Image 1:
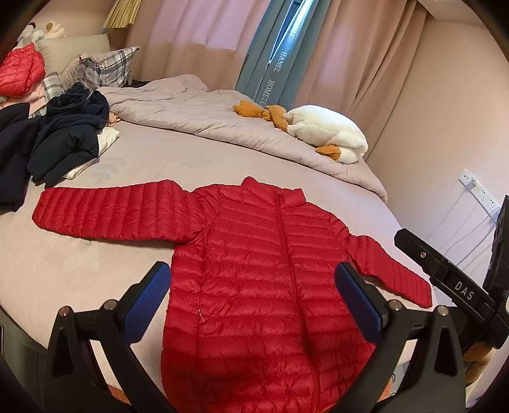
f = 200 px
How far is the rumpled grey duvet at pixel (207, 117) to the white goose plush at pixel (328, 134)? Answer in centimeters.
56.9
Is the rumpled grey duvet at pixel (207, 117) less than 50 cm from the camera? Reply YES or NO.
NO
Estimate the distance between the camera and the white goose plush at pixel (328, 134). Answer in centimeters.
85.9
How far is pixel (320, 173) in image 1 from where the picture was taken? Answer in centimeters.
84.8
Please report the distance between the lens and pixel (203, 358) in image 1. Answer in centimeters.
20.1
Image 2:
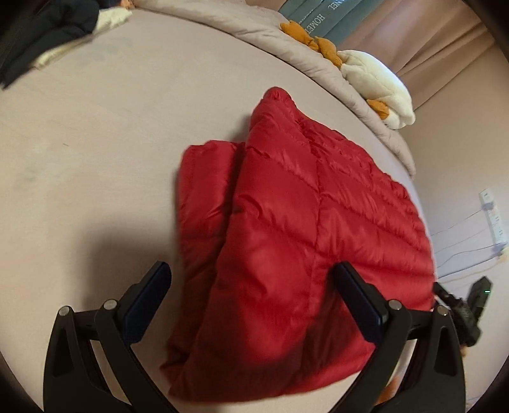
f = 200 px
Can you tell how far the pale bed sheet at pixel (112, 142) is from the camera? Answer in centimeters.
13.5
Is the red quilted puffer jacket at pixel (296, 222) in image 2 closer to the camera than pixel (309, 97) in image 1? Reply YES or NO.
YES
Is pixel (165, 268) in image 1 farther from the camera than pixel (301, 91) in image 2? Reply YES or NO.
NO
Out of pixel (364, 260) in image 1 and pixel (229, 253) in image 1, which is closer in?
pixel (229, 253) in image 1
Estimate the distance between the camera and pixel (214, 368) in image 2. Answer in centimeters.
6.4
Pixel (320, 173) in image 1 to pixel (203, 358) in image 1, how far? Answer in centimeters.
82.7
